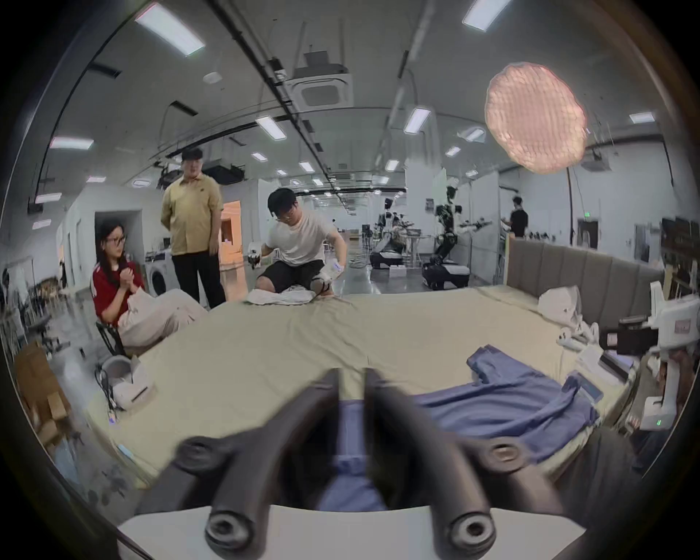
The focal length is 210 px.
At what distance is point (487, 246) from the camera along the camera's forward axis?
2.781 meters

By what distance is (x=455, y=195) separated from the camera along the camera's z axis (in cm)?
267.9

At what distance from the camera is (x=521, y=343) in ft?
1.844

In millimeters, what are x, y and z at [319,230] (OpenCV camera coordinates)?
(-223, -361, 1454)

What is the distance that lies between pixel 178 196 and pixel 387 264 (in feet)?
12.204

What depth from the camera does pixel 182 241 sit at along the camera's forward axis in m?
1.313

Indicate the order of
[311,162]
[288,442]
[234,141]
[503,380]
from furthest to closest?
1. [311,162]
2. [234,141]
3. [503,380]
4. [288,442]

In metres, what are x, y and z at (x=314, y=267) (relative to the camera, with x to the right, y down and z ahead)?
(-0.263, -0.100, 1.512)

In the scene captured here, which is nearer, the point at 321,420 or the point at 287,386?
the point at 321,420

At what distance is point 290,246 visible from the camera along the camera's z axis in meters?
1.458

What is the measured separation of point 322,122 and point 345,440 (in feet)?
24.977

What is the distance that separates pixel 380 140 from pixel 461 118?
295.8cm

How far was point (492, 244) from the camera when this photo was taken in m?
2.626

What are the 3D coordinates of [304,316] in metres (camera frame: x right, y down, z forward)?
(-0.212, 0.168, 0.939)

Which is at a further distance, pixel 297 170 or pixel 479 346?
pixel 297 170

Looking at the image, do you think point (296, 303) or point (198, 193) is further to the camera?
point (198, 193)

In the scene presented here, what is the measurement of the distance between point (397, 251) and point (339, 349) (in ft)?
13.671

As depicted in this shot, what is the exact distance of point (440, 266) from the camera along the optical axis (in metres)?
2.760

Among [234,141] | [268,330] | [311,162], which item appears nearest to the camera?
[268,330]

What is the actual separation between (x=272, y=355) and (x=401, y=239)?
426.3cm

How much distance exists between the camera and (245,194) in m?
6.251

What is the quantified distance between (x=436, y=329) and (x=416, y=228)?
4114mm

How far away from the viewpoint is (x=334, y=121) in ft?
17.882
